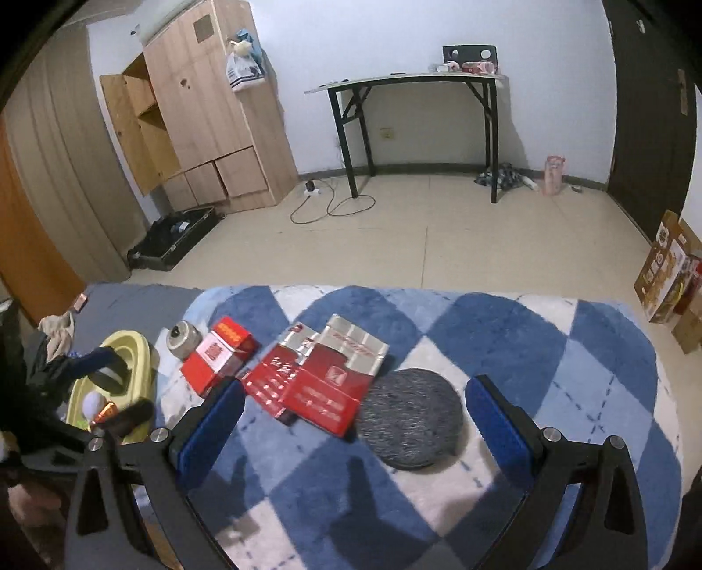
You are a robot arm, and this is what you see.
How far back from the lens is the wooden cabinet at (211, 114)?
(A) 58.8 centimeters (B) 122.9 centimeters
B
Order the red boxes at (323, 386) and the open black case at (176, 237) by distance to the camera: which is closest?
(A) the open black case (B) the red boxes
B
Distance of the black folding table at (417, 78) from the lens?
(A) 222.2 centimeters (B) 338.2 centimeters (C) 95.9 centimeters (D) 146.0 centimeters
C
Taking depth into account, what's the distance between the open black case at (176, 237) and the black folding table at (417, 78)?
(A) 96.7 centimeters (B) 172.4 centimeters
B
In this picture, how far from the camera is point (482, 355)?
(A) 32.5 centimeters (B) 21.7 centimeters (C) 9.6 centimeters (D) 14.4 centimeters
B
